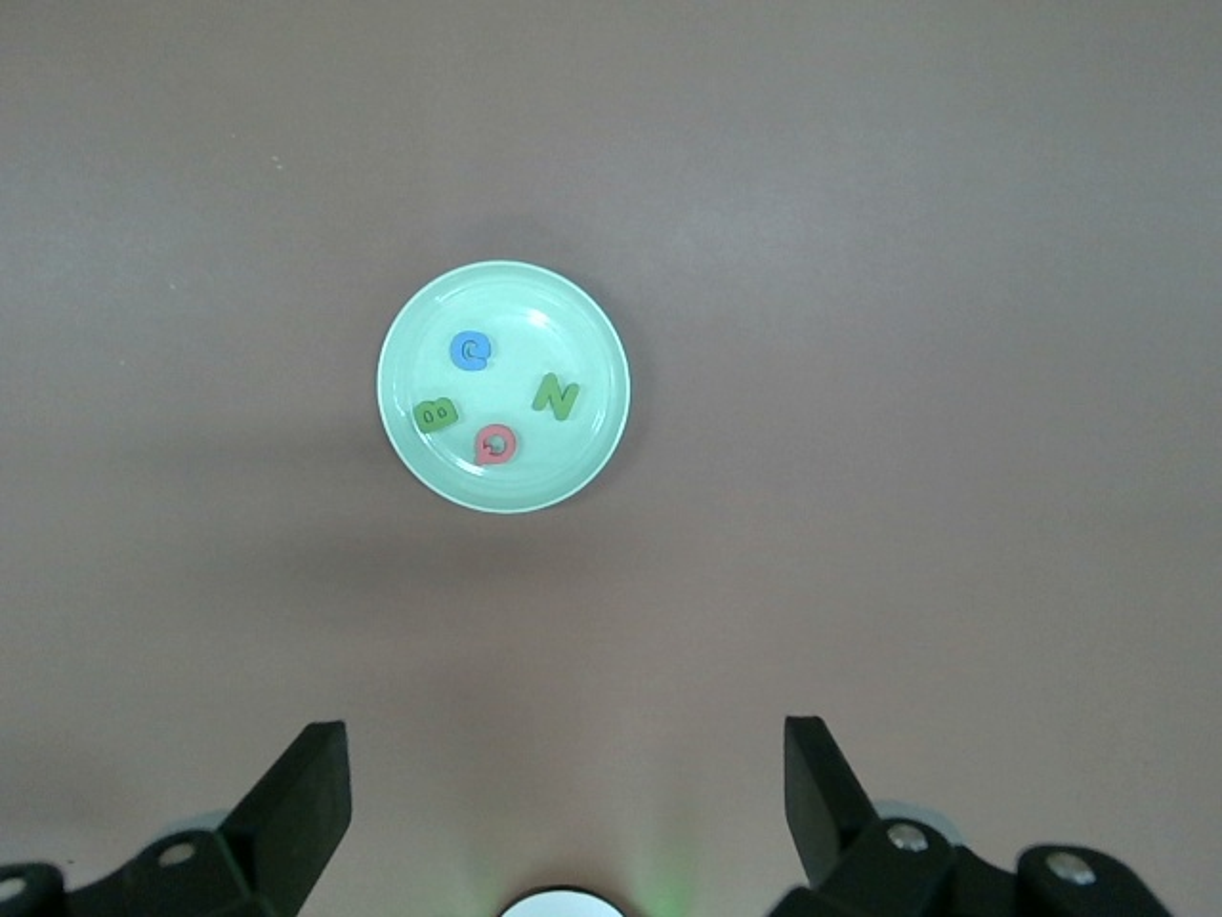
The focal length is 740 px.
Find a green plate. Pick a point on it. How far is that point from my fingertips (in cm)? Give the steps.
Where the fingertips would meet: at (566, 730), depth ≈ 16.4 cm
Green plate: at (503, 367), depth ≈ 60.0 cm
Ahead = object depth - fingertip depth = 60.0 - 16.4 = 43.6 cm
Right of the fingertips ≈ -8.0 cm
Down from the fingertips ≈ -13.6 cm
Total distance = √(ahead² + right² + down²) = √(43.6² + (-8.0)² + (-13.6)²) = 46.4 cm
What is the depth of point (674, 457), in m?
0.62
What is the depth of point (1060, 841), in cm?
69.7
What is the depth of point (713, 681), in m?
0.66
